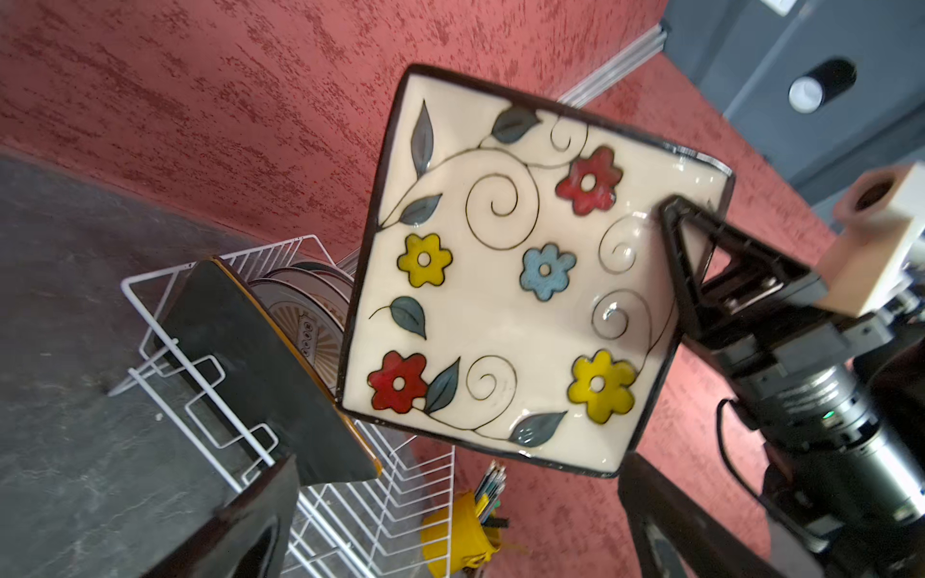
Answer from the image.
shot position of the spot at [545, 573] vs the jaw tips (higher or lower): lower
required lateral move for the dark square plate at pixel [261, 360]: left
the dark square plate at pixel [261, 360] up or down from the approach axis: down
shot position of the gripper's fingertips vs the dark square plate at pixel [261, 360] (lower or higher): lower
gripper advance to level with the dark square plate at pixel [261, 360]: 13.8 centimeters
